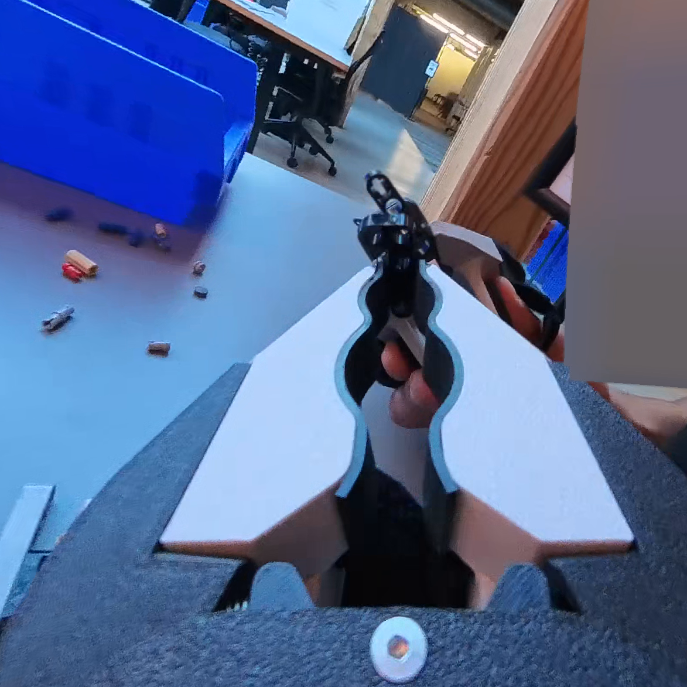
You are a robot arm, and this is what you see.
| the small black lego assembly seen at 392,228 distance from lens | 5 inches |
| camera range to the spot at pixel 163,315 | 11 inches |
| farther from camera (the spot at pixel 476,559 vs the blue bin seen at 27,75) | the blue bin seen at 27,75 |
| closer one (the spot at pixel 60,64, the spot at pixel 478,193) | the spot at pixel 60,64 |
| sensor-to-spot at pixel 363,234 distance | 5 inches |
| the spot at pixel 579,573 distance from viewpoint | 2 inches |
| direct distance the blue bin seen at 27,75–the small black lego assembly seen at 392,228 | 11 inches |
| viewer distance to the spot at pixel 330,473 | 3 inches |
